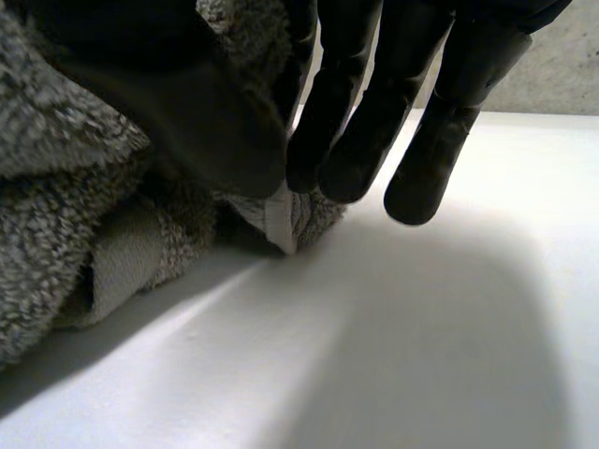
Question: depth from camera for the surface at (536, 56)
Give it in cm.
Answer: It's 50.5 centimetres away.

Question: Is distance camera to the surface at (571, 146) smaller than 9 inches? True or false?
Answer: False.

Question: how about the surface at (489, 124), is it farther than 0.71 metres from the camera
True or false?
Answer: False.

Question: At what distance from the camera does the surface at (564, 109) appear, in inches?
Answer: It's roughly 20.0 inches from the lens.

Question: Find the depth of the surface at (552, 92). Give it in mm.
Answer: The depth is 510 millimetres.

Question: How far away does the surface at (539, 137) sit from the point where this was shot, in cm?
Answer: That's 40.9 centimetres.

